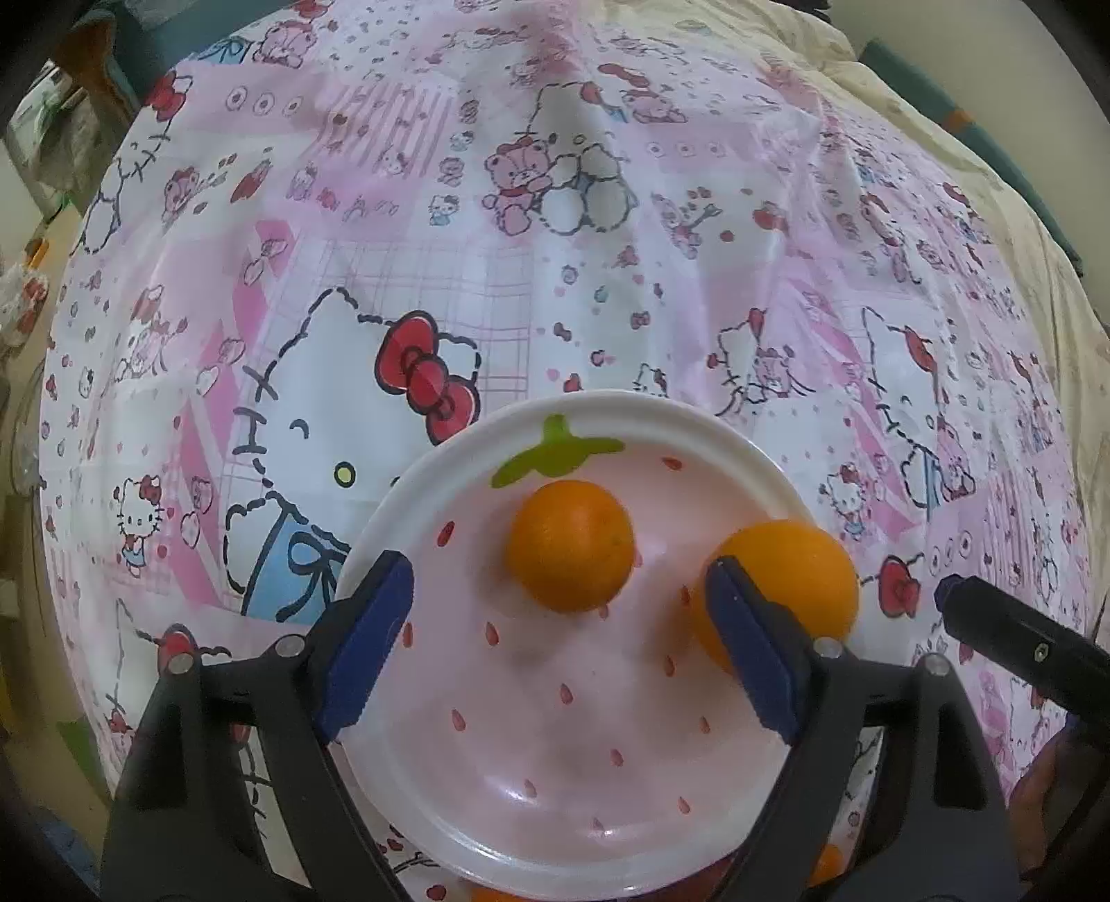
(1) What is the position of the tangerine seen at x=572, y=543 in cm, measured from the camera along the axes x right, y up, z forward?
Solution: (0.5, -3.0, 13.0)
